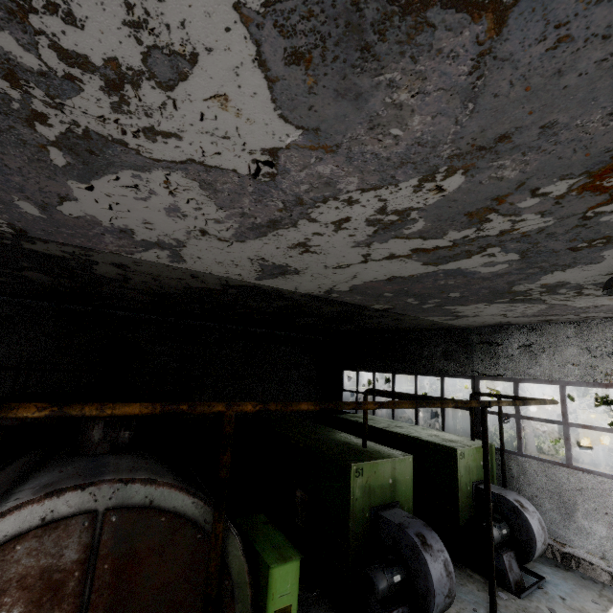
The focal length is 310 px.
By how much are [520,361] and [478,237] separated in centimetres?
841

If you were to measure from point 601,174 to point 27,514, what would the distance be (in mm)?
6142

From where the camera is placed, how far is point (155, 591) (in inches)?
128

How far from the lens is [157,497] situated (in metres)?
3.42

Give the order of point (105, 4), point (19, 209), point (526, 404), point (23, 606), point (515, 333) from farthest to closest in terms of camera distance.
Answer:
point (515, 333) > point (526, 404) > point (19, 209) > point (23, 606) > point (105, 4)

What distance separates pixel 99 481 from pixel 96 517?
0.34 m

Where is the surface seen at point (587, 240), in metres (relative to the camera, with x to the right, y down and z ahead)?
(3.75, -0.88, 4.09)

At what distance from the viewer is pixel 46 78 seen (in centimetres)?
216

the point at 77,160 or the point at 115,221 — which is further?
the point at 115,221

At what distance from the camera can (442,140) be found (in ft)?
8.21

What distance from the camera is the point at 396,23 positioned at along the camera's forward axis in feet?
5.54

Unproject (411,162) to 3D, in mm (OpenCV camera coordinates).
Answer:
(954, -1311, 2787)

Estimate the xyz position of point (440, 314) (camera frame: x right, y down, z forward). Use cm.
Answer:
(422, 26, 968)

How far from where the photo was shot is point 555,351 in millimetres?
9633

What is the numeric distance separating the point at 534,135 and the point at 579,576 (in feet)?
38.5

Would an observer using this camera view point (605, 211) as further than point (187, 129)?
Yes

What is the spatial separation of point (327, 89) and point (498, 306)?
784 centimetres

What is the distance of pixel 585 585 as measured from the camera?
308 inches

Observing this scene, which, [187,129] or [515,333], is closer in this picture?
[187,129]

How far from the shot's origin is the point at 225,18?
5.63ft

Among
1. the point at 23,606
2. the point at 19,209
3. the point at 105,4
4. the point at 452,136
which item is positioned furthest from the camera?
the point at 19,209

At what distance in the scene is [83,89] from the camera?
2.24 m

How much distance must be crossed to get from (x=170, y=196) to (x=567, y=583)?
12.6m
